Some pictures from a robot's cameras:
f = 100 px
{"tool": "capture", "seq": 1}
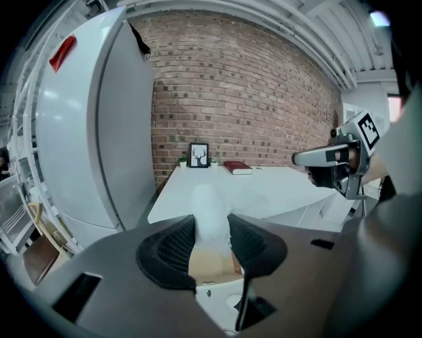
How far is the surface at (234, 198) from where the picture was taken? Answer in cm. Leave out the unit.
43
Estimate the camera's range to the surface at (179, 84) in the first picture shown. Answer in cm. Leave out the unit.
63
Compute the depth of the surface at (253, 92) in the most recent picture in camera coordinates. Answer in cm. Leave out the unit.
74
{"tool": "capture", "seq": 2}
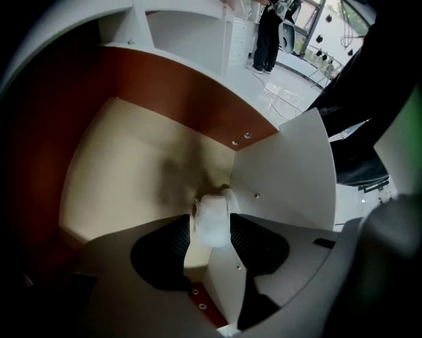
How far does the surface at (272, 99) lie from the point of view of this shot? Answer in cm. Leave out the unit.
69
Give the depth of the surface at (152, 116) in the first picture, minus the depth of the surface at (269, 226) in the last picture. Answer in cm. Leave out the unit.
61
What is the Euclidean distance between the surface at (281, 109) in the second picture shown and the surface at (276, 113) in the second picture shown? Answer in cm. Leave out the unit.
8
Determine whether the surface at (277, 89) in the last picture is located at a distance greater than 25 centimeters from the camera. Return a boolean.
true
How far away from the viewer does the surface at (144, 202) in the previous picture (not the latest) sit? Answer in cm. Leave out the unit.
56
